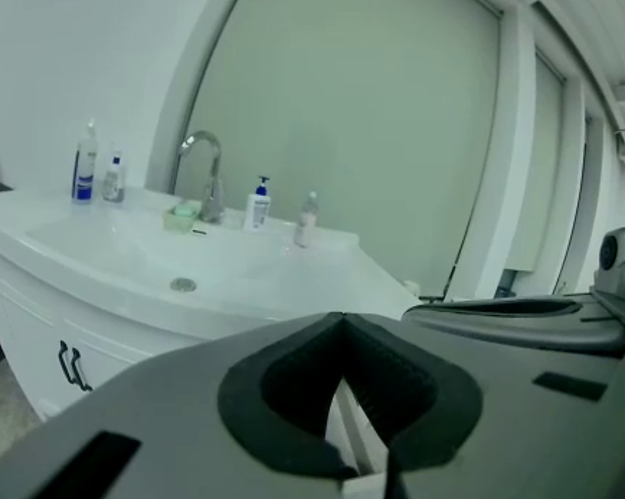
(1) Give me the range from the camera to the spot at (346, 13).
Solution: 617mm
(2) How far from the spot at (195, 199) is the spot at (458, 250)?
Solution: 1403mm
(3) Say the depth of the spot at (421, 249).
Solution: 1081mm
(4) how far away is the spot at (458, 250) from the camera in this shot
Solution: 1139mm
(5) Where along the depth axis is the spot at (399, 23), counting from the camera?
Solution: 650mm
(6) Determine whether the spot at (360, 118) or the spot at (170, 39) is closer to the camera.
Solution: The spot at (170, 39)
